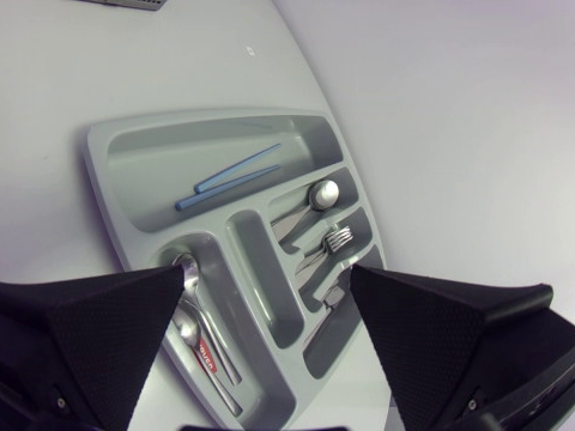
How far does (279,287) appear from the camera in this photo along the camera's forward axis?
9.50 inches

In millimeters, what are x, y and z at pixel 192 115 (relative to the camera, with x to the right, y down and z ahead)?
(-76, -81, 200)

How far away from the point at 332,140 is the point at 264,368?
33.4 cm

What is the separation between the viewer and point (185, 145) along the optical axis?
230 millimetres

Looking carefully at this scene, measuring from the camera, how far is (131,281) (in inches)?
2.46

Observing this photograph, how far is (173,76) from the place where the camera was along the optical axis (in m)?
0.245

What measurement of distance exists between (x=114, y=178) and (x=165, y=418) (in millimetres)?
186

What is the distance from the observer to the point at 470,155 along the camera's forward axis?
0.509 m

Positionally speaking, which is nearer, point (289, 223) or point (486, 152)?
point (289, 223)

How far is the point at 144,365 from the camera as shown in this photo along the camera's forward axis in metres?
0.069

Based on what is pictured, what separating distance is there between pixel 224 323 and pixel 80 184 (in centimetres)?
15.7

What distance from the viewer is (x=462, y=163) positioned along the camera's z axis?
1.715 ft

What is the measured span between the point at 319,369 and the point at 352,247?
0.204 m

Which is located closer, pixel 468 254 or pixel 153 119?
pixel 153 119

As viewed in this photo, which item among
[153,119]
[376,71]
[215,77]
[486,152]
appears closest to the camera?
[153,119]

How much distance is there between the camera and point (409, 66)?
1.680 feet

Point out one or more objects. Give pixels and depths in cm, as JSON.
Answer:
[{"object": "drawer organizer", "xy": [126, 180], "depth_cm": 18.0}]

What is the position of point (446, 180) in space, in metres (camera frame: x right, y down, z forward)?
(0.371, -0.077, 0.555)
